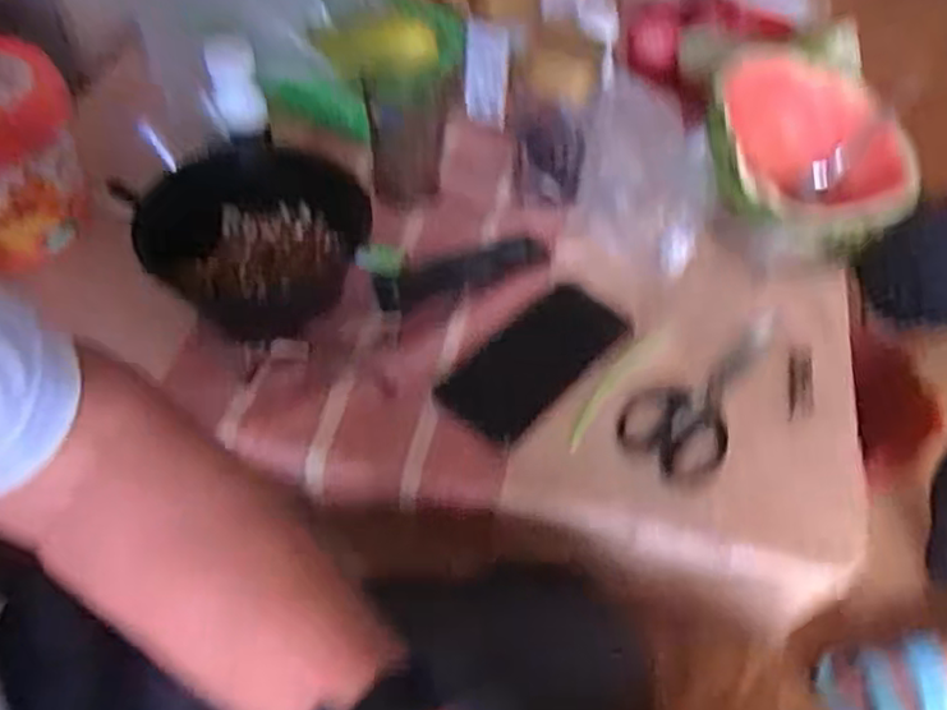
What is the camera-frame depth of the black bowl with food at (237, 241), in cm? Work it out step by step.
Edge pixels: (130, 235), (370, 235)
Physical size across the line of sight: about 18.9 cm
Size in pixels = 370 - 130 = 240 px
Focal length: about 840 px
Depth = focal length * physical size / size in pixels = 840 * 18.9 / 240 = 66.1 cm
